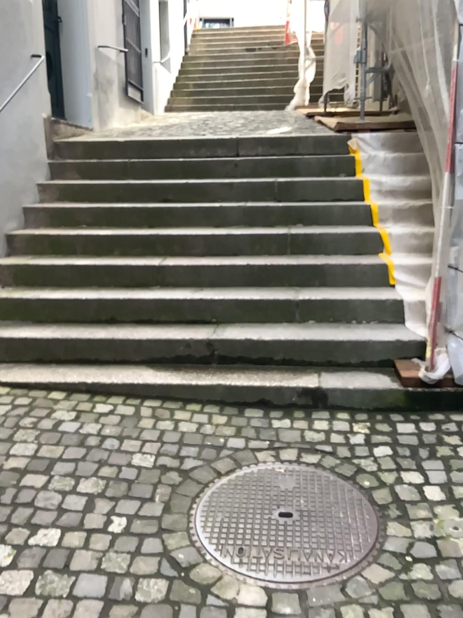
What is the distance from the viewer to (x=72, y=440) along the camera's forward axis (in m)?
2.71

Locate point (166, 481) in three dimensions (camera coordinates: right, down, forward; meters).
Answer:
(-0.27, 0.71, 2.47)

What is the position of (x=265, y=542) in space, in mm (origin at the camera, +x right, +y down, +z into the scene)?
(121, 828, 2117)

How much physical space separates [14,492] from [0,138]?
2.79 m

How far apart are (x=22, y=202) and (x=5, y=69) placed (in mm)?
953

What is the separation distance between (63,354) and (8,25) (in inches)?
101

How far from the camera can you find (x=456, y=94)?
2.88m

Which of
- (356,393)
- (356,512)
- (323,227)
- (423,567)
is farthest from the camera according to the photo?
(323,227)

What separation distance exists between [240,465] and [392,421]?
0.80 metres

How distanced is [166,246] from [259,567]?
266 cm

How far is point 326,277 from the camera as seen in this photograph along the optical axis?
12.6 ft

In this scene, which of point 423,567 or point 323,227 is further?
point 323,227

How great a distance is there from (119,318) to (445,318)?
6.25 feet

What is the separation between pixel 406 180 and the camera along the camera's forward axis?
4.59 metres

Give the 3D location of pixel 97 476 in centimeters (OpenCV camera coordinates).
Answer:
(-55, 69, 246)

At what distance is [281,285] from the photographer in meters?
3.82

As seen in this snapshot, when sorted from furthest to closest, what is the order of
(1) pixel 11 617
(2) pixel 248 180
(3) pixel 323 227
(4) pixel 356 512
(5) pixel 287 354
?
(2) pixel 248 180 → (3) pixel 323 227 → (5) pixel 287 354 → (4) pixel 356 512 → (1) pixel 11 617

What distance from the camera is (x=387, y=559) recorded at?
2.02 meters

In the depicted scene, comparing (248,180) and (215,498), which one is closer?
(215,498)

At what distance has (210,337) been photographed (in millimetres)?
3435

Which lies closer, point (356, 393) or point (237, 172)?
point (356, 393)

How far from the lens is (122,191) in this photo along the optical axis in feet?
15.7

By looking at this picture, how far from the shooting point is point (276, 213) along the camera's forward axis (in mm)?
4497
